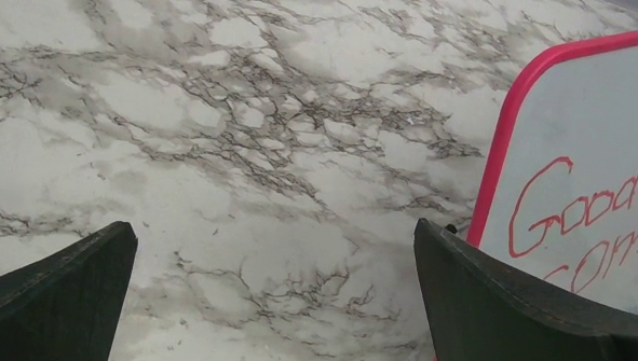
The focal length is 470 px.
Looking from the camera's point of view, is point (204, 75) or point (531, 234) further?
point (204, 75)

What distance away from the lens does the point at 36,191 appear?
344 mm

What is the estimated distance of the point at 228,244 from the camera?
381 millimetres

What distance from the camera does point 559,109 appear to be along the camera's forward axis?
21.2cm

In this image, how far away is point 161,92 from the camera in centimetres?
41.3

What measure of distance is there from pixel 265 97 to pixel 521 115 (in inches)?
11.38

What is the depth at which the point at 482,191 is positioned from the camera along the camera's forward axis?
0.218 m

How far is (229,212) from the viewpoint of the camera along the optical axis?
0.391 m

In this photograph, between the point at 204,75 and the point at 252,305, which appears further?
the point at 204,75

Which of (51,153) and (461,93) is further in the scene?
(461,93)

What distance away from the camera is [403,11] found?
1.851 ft

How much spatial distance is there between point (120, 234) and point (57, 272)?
0.034m

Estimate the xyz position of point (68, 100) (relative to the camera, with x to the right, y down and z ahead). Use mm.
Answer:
(-211, -67, 380)

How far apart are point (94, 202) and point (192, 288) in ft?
0.336

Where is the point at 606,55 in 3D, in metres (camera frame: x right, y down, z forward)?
(0.126, -0.055, 0.209)

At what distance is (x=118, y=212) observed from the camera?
36.0cm

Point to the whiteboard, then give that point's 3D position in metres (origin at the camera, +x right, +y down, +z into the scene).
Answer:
[612,124], at (0.150, -0.029, 0.244)

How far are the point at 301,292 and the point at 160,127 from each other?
18.6 cm
